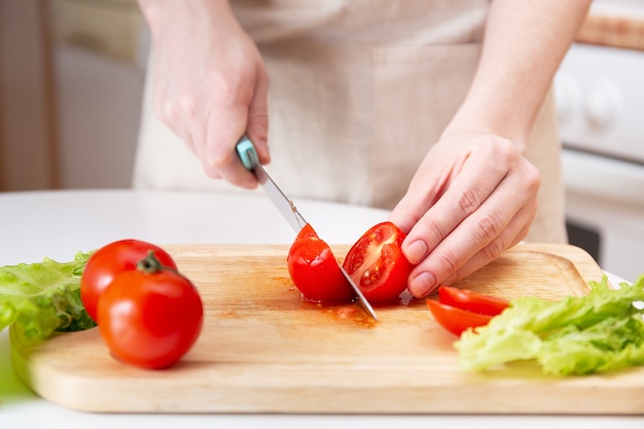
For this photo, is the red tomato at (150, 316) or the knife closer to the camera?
red tomato
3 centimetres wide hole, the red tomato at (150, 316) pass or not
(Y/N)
N
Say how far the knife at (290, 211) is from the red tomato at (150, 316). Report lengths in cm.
20.5
